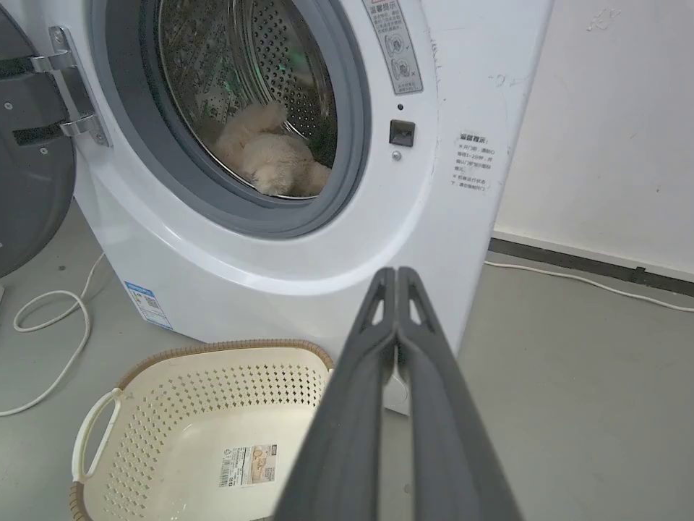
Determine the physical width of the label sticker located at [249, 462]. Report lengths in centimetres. 6.0 cm.
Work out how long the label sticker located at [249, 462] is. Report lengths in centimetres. 8.7 cm.
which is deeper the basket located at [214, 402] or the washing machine The basket.
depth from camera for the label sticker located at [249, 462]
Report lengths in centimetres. 57.9 cm.
